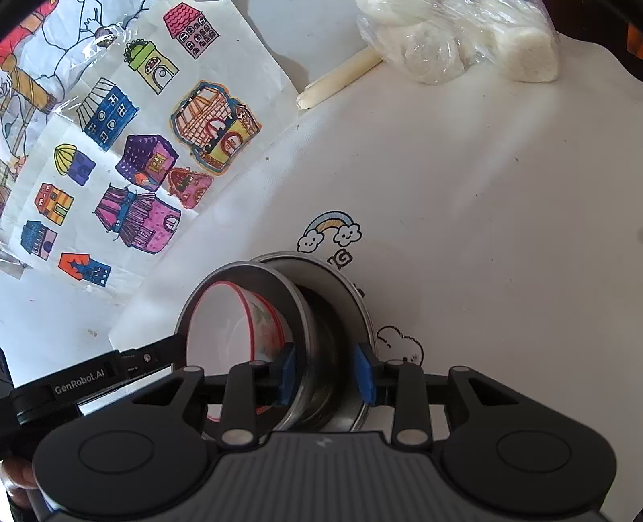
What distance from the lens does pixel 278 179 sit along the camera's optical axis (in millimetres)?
295

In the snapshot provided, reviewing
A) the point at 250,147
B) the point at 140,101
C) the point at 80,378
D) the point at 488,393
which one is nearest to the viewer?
the point at 488,393

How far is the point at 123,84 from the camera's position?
0.190m

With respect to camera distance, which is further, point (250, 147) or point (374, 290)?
point (250, 147)

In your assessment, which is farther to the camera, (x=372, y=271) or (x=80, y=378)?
(x=372, y=271)

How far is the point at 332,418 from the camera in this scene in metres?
0.159

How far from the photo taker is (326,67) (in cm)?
29.2

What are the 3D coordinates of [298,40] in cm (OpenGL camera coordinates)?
(-3.0, 26.7, -25.3)

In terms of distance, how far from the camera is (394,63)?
23.8 cm

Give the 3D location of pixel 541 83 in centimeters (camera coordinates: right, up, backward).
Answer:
(21.7, 19.7, -19.0)

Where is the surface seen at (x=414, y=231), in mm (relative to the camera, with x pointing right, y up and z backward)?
(67, 36, -214)

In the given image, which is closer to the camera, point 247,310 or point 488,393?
point 488,393

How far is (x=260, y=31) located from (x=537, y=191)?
0.996 feet

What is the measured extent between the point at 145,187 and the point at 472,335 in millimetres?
347

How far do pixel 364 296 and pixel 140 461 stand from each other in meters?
0.189

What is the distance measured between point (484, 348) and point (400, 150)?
0.180 meters

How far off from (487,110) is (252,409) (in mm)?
291

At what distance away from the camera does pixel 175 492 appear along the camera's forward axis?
3.6 centimetres

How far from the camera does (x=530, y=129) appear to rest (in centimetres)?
18.9

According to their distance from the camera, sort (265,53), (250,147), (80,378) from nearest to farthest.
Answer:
(80,378) → (265,53) → (250,147)

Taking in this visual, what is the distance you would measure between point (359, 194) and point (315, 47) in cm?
20.1

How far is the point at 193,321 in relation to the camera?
6.41 inches

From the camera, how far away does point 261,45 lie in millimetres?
239
